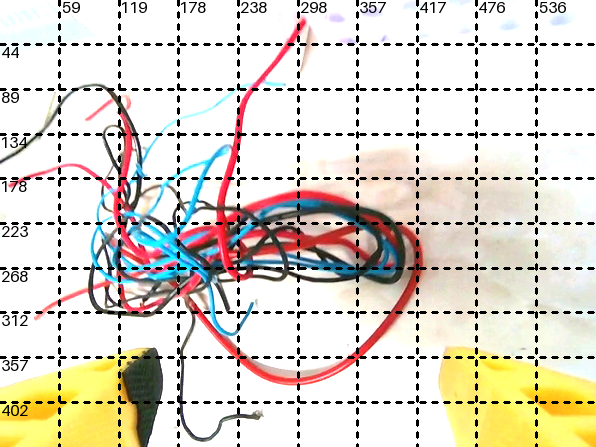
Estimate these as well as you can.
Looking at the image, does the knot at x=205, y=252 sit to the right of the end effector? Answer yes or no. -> No
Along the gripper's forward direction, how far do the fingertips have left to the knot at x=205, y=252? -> Approximately 7.2 centimetres
